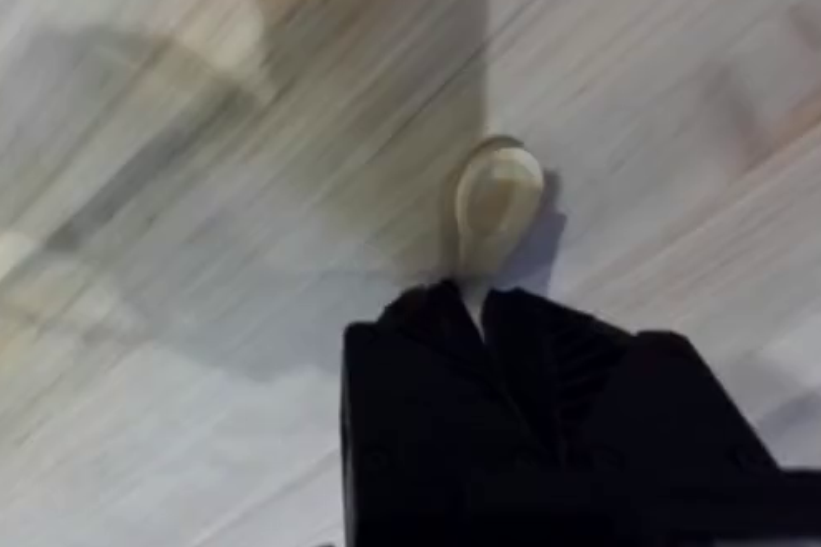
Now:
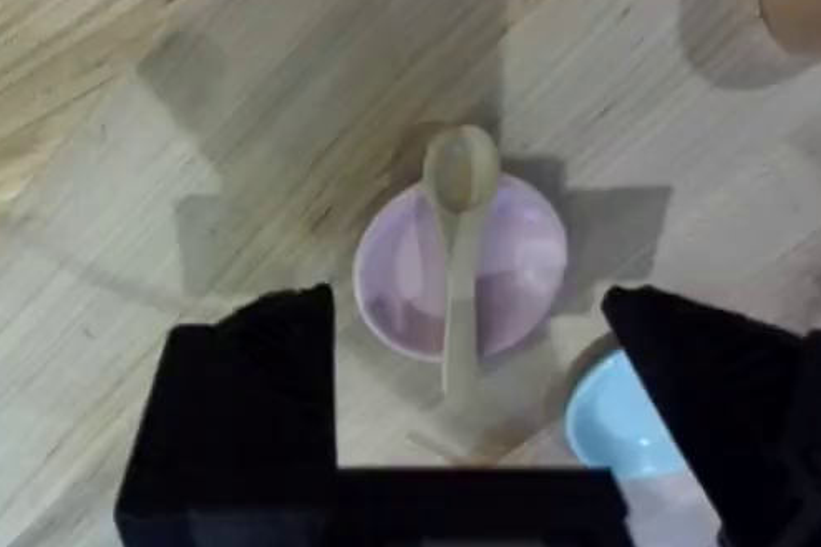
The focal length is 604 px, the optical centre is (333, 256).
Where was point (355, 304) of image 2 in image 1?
out of view
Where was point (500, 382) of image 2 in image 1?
out of view
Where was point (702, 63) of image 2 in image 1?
out of view
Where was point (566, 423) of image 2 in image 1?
out of view
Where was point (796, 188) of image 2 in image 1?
out of view
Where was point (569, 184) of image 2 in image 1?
out of view
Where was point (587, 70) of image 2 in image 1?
out of view
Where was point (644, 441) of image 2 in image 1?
out of view
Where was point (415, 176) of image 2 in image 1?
out of view
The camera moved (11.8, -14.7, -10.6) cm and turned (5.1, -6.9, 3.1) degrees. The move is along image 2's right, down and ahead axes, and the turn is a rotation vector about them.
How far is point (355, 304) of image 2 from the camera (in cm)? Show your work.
Match in image 1: out of view, so can't triangulate
Depth ≈ 23.7 cm
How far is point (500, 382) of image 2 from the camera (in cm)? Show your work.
Match in image 1: out of view, so can't triangulate
Depth ≈ 26.0 cm
